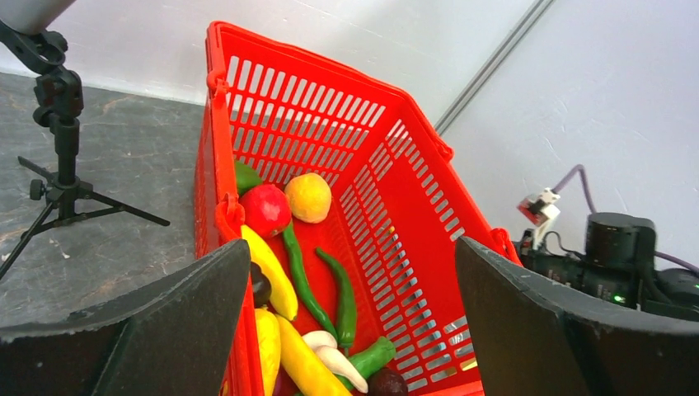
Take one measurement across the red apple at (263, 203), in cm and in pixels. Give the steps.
Physical span ≈ 7.3 cm
Endpoints: (257, 185), (274, 235)
Span in pixels = sqrt((274 - 257)^2 + (235 - 185)^2) = 53 px
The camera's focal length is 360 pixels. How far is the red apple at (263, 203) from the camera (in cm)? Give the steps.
Depth = focal length * physical span / span in pixels = 360 * 7.3 / 53 = 49.6 cm
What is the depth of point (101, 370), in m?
0.061
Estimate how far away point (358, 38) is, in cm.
75.4
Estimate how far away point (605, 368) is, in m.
0.060
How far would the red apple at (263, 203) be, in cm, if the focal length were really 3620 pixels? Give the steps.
Depth = focal length * physical span / span in pixels = 3620 * 7.3 / 53 = 498.6 cm
